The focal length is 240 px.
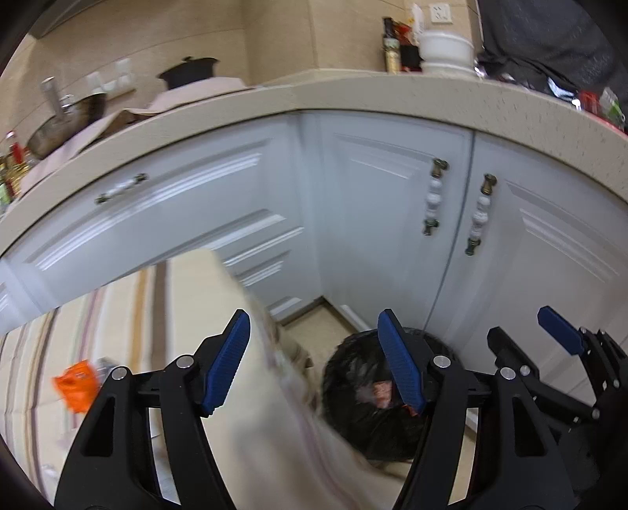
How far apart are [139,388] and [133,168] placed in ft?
1.470

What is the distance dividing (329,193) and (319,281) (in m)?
0.362

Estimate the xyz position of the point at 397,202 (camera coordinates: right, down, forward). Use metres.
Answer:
(0.141, -0.089, 0.393)

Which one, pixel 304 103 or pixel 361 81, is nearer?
pixel 361 81

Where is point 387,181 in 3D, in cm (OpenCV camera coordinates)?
(12.5, -12.5, 39.2)

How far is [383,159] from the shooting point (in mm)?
377

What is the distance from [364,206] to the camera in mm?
477

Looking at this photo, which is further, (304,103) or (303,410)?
(304,103)

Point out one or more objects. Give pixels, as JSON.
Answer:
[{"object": "striped cloth", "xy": [31, 353]}]

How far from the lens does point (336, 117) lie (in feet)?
1.377

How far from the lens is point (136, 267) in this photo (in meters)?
0.432

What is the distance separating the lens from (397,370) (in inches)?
3.31

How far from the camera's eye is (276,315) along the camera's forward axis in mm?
789

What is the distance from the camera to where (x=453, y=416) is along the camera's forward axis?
0.158 ft

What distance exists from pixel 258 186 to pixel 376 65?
22.58 inches

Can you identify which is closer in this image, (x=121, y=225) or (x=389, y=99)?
(x=389, y=99)

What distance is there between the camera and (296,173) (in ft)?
1.901

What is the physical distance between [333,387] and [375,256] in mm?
284
